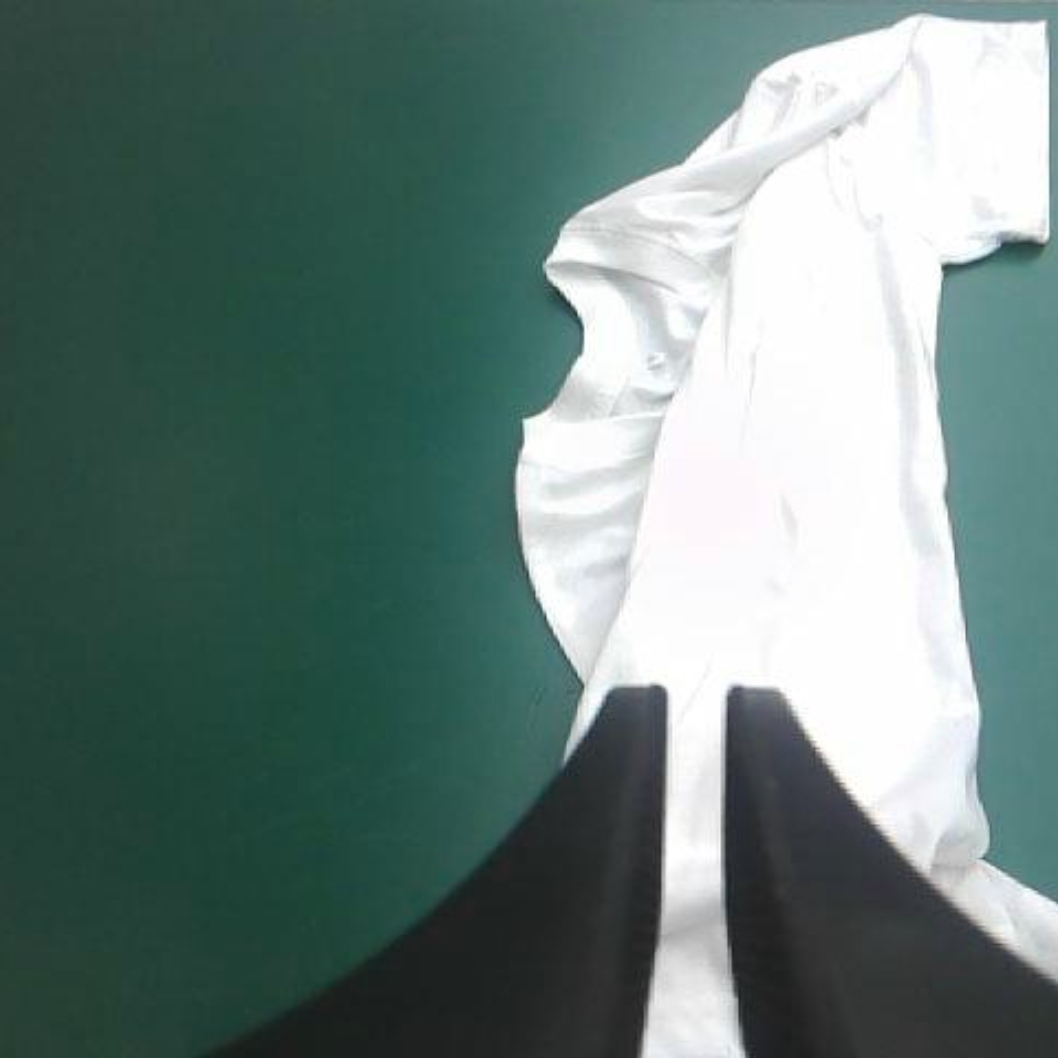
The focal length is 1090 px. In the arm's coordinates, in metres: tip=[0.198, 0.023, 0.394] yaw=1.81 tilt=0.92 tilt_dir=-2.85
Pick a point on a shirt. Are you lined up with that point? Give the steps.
Shirt: at (818, 441)
Spot straight below the gripper: (735, 1033)
Error right in the image ≈ 0.042 m
Error up in the image ≈ 0.246 m
Image right, in the arm's axes = (cos(yaw), sin(yaw)) = (cos(1.81), sin(1.81)) = (-0.237, 0.972)
Image up, in the arm's axes = (-sin(yaw), cos(yaw)) = (-0.972, -0.237)
Move = error right · image right + error up · image up = 0.042 · (-0.237, 0.972) + 0.246 · (-0.972, -0.237) = (-0.249, -0.017) m
Target = tip + move = (0.198, 0.023) + (-0.249, -0.017) = (-0.051, 0.006) m
Length of the move = √((-0.249)² + (-0.017)²) = 0.250 m
Lined up (within 0.02 m)? 0.250 ≥ 0.02, so no
